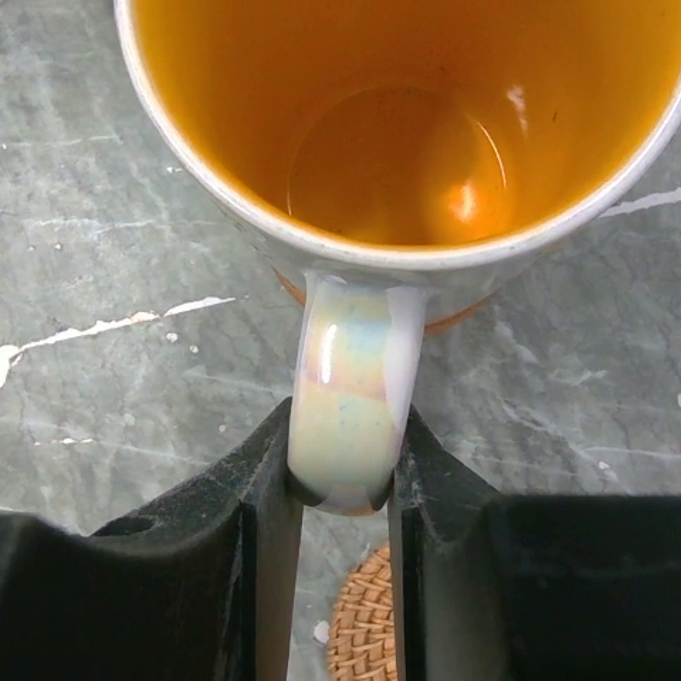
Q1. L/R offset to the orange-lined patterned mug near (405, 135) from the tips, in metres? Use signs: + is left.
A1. -0.015

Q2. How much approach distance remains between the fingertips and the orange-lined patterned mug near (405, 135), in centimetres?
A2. 8.6

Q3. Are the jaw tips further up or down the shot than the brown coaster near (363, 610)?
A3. up

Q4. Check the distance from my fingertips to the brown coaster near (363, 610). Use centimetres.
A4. 8.9

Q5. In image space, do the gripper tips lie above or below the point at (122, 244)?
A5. below

